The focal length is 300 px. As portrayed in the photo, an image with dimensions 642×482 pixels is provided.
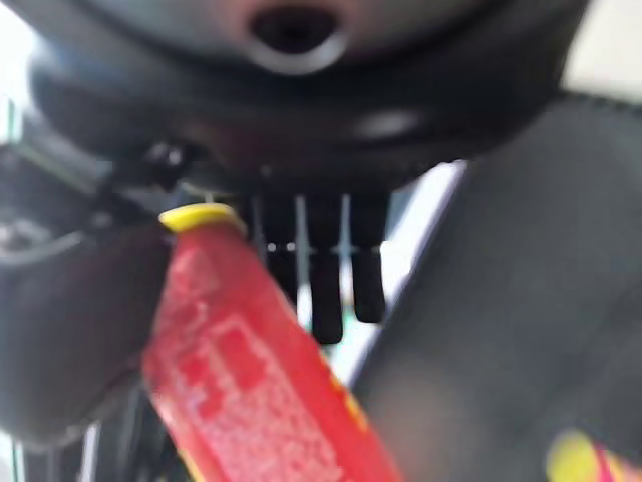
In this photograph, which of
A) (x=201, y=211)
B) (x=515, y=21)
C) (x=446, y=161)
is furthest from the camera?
(x=201, y=211)

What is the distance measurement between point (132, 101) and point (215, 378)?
0.222 feet

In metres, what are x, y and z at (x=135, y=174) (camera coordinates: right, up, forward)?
(-0.037, 0.016, 0.061)

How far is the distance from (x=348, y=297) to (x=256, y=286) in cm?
5.7

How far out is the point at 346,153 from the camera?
0.198ft

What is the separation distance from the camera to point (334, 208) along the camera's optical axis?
102 millimetres

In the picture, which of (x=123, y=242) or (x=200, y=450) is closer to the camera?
(x=123, y=242)

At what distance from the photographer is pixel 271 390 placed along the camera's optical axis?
0.090 meters

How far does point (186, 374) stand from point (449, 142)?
8.5cm

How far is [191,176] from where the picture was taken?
0.217ft

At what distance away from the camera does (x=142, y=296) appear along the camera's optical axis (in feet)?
0.237

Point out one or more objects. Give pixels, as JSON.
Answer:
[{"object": "red can", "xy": [250, 382]}]

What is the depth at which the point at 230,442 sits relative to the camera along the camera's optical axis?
81 mm

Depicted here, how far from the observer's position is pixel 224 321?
8.7cm

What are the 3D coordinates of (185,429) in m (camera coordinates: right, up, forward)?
(-0.037, -0.048, 0.082)

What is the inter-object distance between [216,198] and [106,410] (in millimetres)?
66

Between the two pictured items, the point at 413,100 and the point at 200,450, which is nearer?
the point at 413,100

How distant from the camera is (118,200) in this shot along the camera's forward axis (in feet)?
0.201
